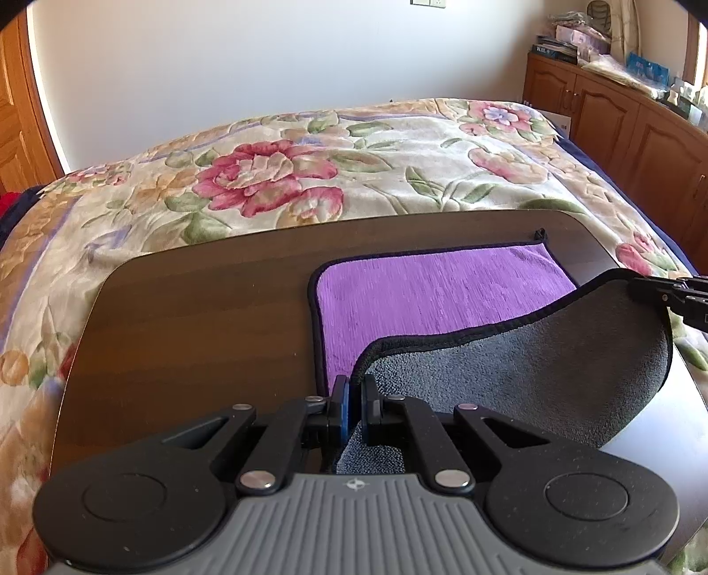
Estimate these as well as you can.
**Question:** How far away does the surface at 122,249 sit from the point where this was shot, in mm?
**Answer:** approx. 396 millimeters

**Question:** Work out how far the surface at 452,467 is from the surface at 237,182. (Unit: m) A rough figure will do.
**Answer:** approx. 0.56 meters

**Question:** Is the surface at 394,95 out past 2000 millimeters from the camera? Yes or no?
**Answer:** no

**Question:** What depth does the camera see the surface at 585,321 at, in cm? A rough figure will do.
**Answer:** approx. 21 centimeters

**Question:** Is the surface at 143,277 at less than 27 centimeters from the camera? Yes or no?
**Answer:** no

